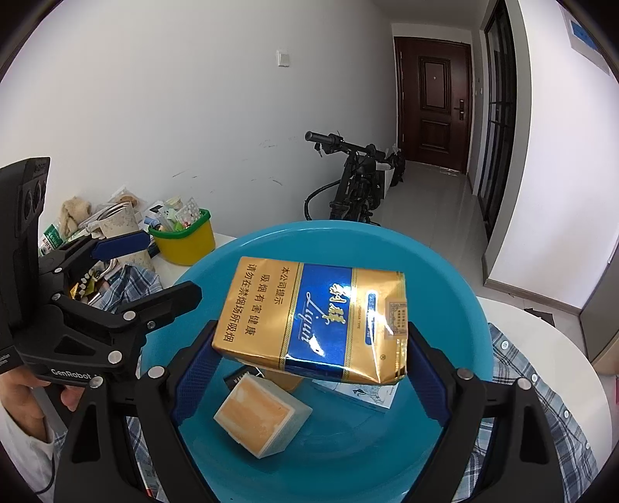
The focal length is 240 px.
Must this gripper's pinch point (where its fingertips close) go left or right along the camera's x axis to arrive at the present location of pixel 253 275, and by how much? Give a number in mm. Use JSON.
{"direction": "left", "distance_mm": 28}

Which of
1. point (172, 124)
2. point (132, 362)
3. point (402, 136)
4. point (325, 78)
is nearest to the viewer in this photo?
point (132, 362)

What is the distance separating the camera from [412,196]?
2455 millimetres

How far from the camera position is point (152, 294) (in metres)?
0.109

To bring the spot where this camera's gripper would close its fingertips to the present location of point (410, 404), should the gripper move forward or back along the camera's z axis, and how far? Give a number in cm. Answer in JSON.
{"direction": "forward", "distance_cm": 6.7}

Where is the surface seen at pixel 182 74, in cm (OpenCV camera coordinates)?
(-43.2, -63.1, 54.5)

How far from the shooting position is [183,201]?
0.756 metres

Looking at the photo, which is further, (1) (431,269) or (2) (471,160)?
(2) (471,160)

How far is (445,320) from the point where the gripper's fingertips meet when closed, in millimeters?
170

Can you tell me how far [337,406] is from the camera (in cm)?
21.7

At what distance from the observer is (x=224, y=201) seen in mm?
934

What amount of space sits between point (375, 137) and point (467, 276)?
1850 millimetres

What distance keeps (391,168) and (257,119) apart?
73.56 inches

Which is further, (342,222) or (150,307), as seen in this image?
(342,222)

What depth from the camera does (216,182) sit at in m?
0.867

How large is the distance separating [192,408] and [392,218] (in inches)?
87.60

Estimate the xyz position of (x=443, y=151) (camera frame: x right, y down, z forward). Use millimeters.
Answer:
(2161, -1712, 3085)

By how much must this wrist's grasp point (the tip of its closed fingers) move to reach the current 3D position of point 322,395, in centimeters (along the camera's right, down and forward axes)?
(1.4, 11.3, 10.1)

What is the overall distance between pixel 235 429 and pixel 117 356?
139 millimetres

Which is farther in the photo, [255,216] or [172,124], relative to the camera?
[255,216]

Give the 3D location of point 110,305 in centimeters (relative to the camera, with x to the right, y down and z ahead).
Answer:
(-36.6, 8.5, 31.9)

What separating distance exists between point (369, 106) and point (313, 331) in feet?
8.563

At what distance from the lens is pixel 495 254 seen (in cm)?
118.9

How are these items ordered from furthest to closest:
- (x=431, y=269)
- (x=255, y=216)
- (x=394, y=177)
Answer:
1. (x=394, y=177)
2. (x=255, y=216)
3. (x=431, y=269)

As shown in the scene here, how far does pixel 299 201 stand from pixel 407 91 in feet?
10.149

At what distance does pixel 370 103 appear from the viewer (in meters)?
2.054

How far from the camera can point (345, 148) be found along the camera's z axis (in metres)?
0.793
